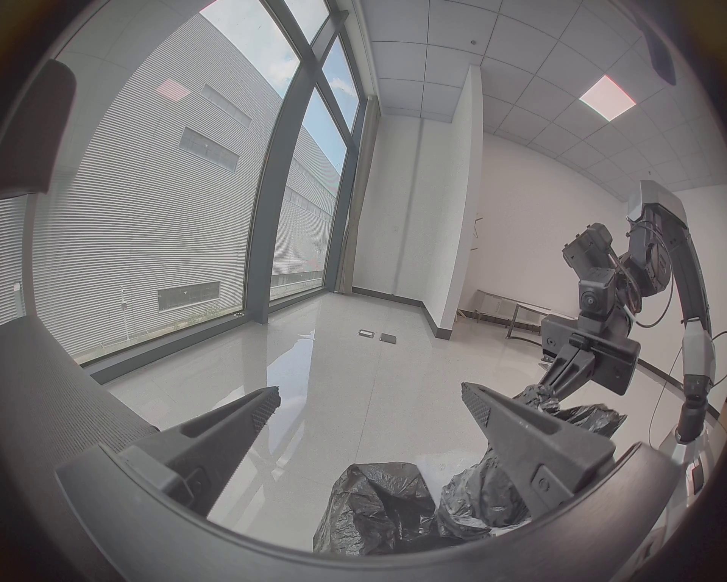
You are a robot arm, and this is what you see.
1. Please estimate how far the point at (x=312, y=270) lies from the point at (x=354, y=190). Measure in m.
1.20 m
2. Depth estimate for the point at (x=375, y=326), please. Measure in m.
1.65 m
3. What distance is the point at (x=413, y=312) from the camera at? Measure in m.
2.38 m
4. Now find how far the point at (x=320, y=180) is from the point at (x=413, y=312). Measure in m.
1.87 m
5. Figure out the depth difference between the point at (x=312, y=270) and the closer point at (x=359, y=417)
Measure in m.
1.61 m
